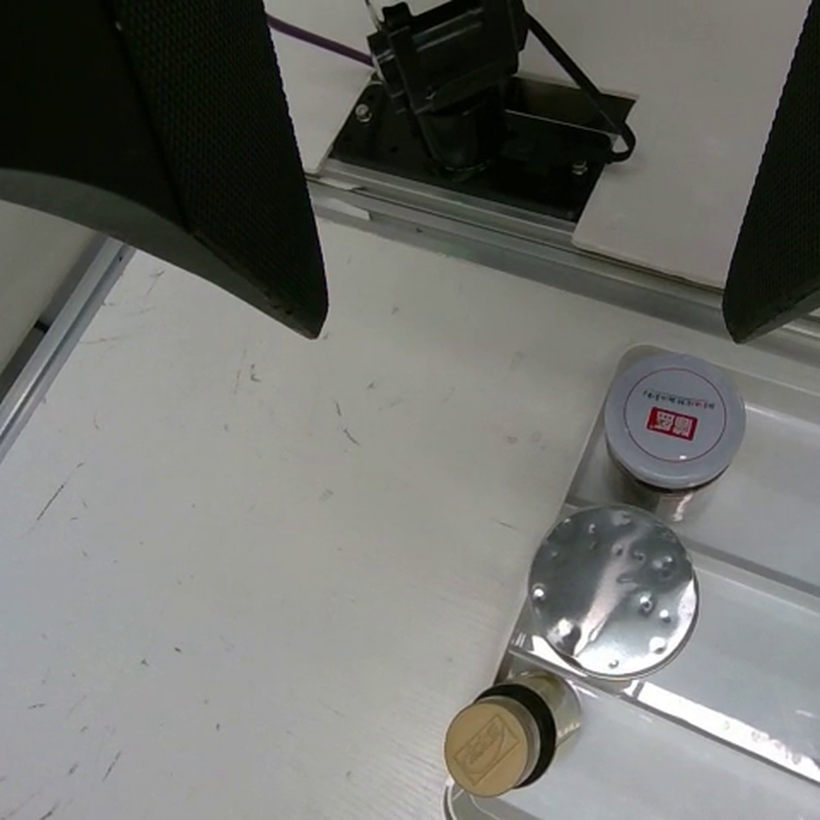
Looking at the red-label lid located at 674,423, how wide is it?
6.0 cm
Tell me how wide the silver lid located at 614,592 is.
5.5 cm
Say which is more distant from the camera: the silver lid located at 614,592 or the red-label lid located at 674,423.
the red-label lid
